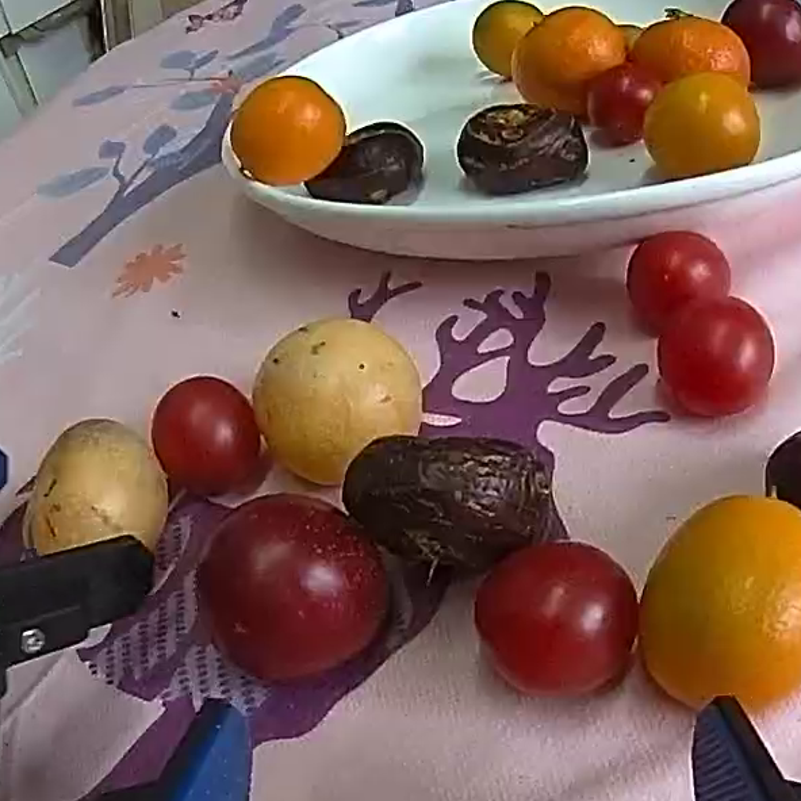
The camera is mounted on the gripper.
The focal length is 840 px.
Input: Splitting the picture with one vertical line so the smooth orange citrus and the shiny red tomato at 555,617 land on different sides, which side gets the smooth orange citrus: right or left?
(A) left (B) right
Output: B
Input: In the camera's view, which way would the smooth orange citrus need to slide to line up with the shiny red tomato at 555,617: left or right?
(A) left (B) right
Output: A
